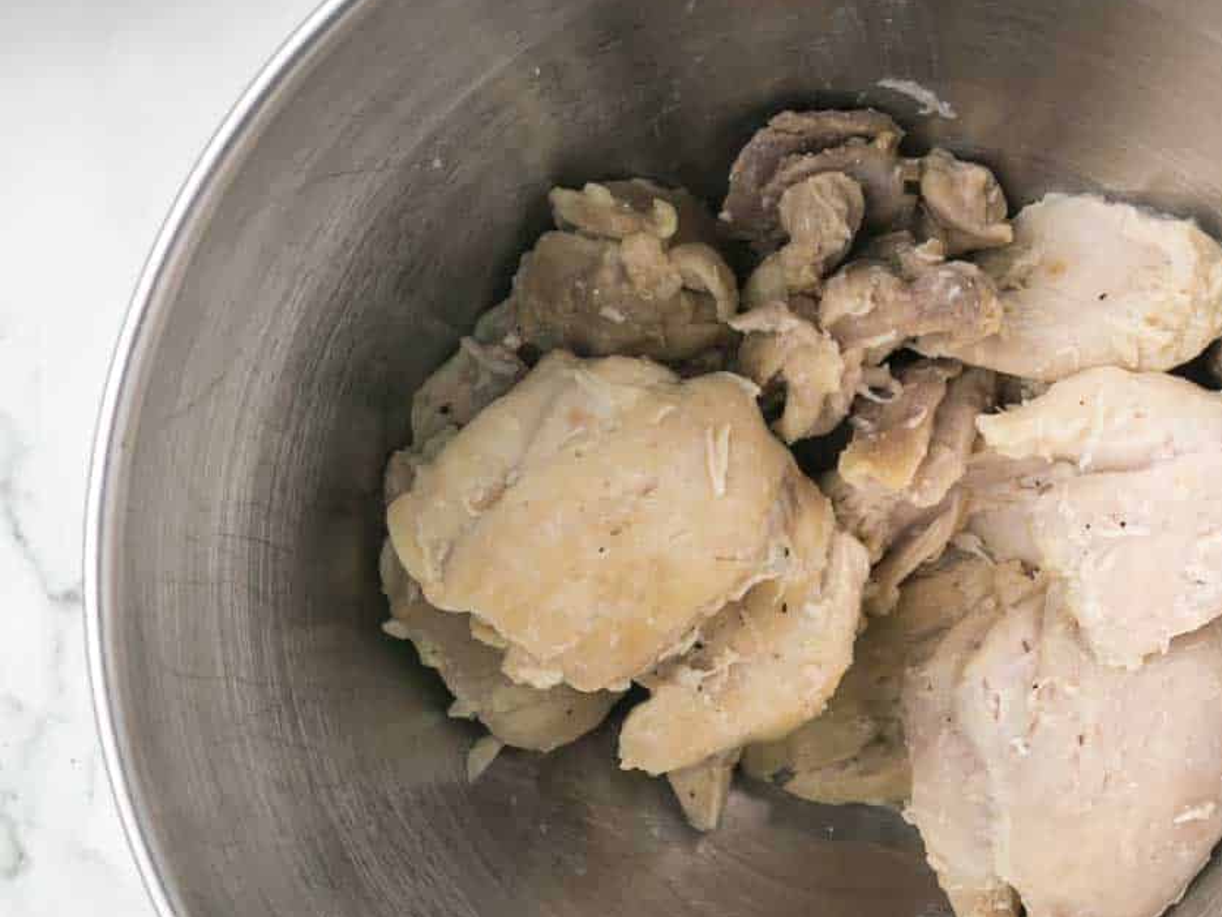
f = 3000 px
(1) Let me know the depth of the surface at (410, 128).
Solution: About 45cm.
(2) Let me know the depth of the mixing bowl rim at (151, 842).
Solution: About 42cm.
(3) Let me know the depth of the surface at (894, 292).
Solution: About 47cm.
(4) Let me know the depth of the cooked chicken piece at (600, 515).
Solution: About 46cm.
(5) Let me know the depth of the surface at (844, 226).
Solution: About 48cm.
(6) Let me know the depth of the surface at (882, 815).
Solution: About 50cm.
